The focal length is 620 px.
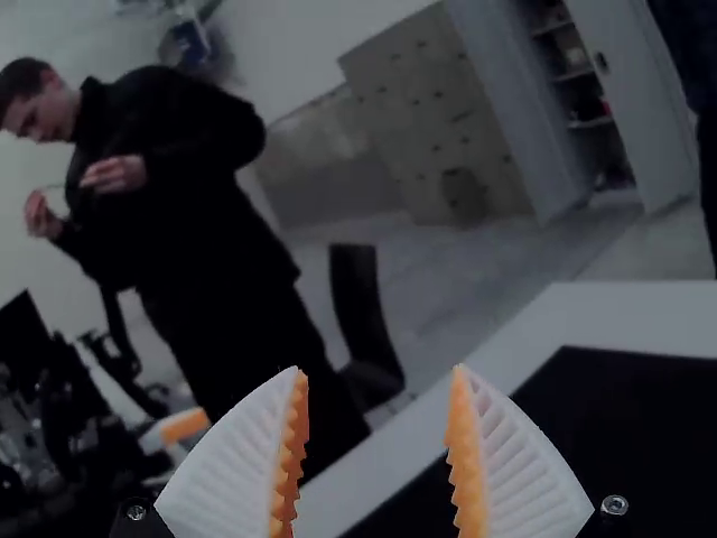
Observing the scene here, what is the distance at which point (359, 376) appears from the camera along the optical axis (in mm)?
1881

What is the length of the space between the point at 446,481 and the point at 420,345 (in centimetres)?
257.9

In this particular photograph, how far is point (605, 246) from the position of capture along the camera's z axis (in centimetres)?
344.1

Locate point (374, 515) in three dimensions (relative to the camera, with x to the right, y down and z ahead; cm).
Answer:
(1.1, 33.0, 81.9)

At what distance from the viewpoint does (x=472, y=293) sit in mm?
3745

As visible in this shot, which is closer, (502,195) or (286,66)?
(502,195)

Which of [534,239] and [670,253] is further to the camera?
[534,239]

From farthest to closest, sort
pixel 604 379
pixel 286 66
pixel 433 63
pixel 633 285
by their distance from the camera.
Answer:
pixel 286 66 > pixel 433 63 > pixel 633 285 > pixel 604 379

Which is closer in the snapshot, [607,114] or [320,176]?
[607,114]

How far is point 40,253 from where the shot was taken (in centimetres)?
577.8

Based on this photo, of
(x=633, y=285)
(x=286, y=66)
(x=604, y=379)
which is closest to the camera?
(x=604, y=379)

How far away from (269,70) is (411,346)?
460.0 cm

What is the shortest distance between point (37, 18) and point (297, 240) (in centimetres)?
442.5

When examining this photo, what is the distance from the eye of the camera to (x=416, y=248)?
5.31 meters

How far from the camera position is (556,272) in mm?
3445

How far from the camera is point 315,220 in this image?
7190 mm

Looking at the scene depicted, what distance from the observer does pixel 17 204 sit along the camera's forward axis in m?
5.59

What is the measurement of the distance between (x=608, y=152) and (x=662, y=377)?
3.81 m

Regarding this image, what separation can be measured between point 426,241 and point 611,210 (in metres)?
1.82

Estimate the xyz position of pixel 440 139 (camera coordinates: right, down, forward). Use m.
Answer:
(0.602, -1.150, 4.937)

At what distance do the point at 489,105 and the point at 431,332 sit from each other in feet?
6.12

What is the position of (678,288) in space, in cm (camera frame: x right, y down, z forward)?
(58.5, 1.5, 102.8)

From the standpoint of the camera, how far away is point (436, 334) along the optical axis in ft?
11.26
